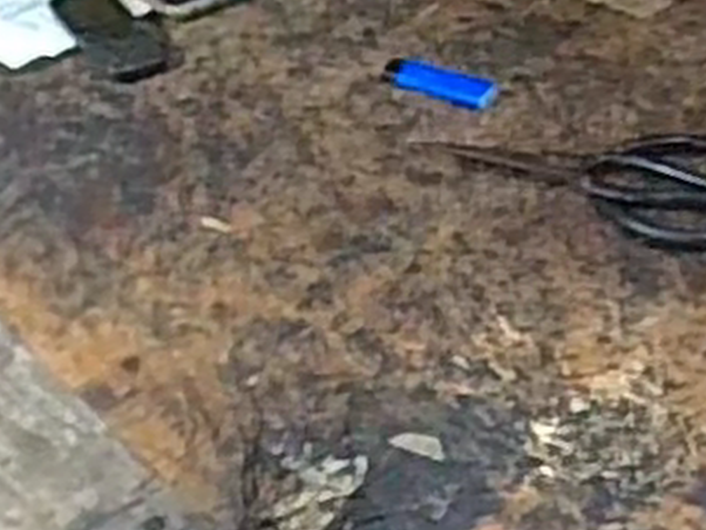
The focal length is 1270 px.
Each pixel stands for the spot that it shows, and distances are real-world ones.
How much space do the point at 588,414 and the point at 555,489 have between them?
5.0 cm

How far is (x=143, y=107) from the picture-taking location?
0.85 meters

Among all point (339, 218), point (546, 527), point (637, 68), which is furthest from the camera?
point (637, 68)

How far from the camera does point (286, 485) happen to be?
0.58m

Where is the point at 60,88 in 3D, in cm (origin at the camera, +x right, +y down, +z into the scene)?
(-19.0, -11.7, 87.8)

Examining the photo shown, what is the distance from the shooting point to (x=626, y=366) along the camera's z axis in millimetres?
617

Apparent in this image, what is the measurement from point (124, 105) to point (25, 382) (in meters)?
0.26

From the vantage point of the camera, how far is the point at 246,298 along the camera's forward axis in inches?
27.18

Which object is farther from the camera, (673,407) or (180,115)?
(180,115)

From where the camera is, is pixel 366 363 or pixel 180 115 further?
pixel 180 115

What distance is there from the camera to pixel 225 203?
762mm

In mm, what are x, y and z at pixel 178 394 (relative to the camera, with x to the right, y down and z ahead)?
(-83, 64, 638)

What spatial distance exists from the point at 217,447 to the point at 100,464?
2.04 inches

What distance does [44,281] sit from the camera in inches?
28.17

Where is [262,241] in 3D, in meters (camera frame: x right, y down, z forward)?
(-0.049, -0.013, 0.729)

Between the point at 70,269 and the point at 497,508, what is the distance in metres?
0.29

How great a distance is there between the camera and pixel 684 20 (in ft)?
2.92

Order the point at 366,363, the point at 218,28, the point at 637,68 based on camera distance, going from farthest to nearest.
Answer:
the point at 218,28 > the point at 637,68 > the point at 366,363

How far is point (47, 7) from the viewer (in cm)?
94.1

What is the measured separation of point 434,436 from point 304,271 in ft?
0.49

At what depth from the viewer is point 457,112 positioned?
823 mm

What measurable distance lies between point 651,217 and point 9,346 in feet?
1.15

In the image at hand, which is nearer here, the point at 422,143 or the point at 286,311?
the point at 286,311
